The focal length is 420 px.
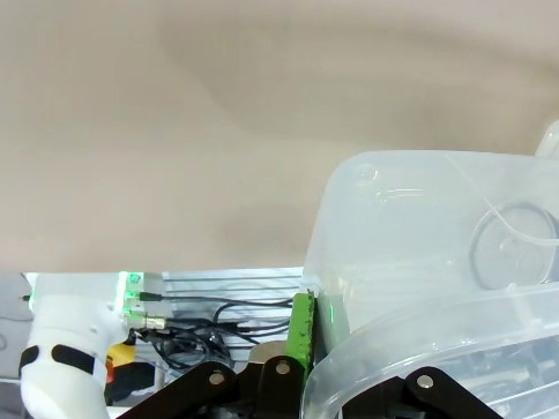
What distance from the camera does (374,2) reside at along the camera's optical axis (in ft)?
0.787

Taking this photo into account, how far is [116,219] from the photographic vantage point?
0.351 metres

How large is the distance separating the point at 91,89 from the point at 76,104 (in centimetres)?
1.8

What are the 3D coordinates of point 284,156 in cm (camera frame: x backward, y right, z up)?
(-32.1, 0.4, 4.1)

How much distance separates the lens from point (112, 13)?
22.9 centimetres

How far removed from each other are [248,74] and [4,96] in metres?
0.183

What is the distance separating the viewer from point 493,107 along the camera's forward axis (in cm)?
30.0

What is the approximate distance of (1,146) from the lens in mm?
283

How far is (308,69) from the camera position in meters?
0.271

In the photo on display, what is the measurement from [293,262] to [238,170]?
5.07 inches

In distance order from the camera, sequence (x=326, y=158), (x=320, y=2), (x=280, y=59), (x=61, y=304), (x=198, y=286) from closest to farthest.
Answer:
(x=320, y=2) → (x=280, y=59) → (x=326, y=158) → (x=61, y=304) → (x=198, y=286)

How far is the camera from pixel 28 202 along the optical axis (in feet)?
1.072

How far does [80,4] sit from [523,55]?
0.314m

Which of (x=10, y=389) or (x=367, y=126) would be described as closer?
(x=367, y=126)

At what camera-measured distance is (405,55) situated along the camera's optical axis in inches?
10.54

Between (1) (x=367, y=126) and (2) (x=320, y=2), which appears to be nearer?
(2) (x=320, y=2)

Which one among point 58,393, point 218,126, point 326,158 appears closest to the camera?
point 218,126

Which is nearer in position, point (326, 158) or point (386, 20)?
point (386, 20)

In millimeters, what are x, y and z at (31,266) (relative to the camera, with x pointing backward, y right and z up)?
(-385, -261, -58)

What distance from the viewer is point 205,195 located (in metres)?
0.341

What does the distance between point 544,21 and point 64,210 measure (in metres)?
0.422

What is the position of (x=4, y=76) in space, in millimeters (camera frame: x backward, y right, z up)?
(-245, -198, 96)

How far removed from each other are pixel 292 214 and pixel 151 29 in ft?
0.641
